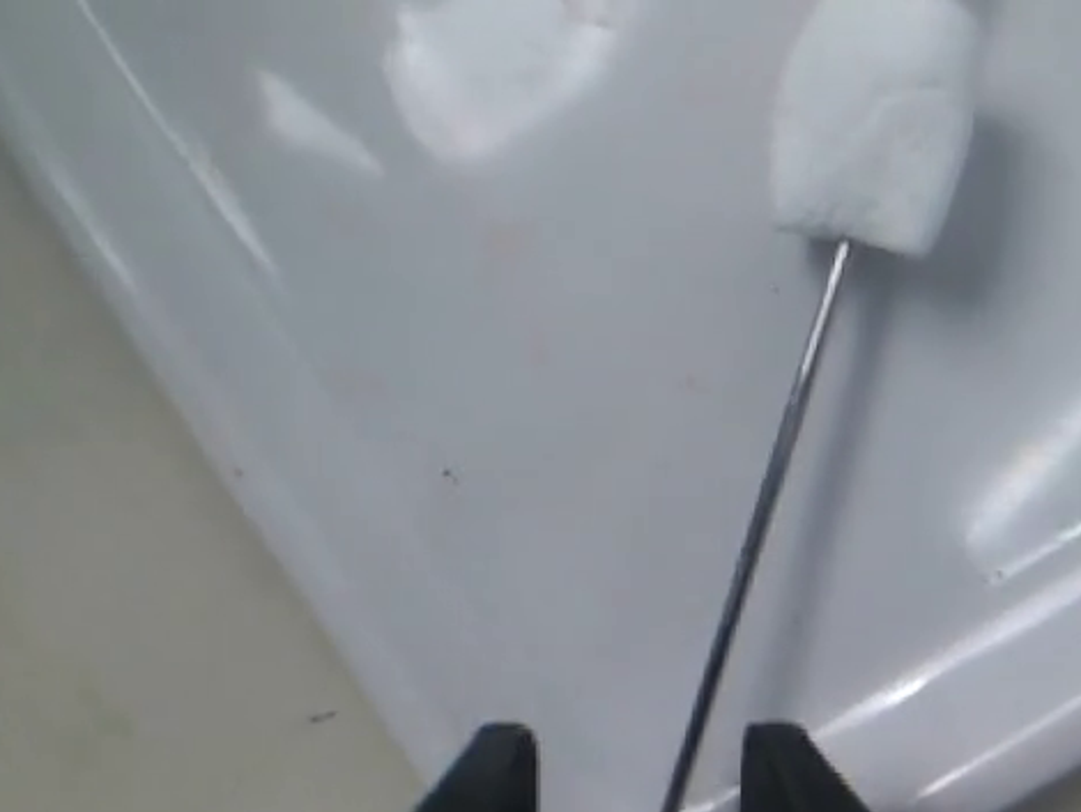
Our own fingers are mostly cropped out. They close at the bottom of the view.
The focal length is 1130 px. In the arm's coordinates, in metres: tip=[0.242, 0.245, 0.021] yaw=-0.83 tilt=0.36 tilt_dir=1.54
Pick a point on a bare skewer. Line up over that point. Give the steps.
Bare skewer: at (753, 530)
Going straight down, the gripper lands at: (697, 723)
Offset right in the image ≈ 0.006 m
Offset up in the image ≈ 0.026 m
Image right, in the arm's axes = (cos(yaw), sin(yaw)) = (cos(-0.83), sin(-0.83)) = (0.675, -0.738)
Image up, in the arm's axes = (-sin(yaw), cos(yaw)) = (0.738, 0.675)
Move = offset right × image right + offset up × image up = 0.006 × (0.675, -0.738) + 0.026 × (0.738, 0.675) = (0.023, 0.013) m
Target = tip + move = (0.242, 0.245) + (0.023, 0.013) = (0.265, 0.258) m
Distance to move = √(0.023² + 0.013²) = 0.026 m
Lined up already (within 0.02 m)? 0.026 ≥ 0.02, so no
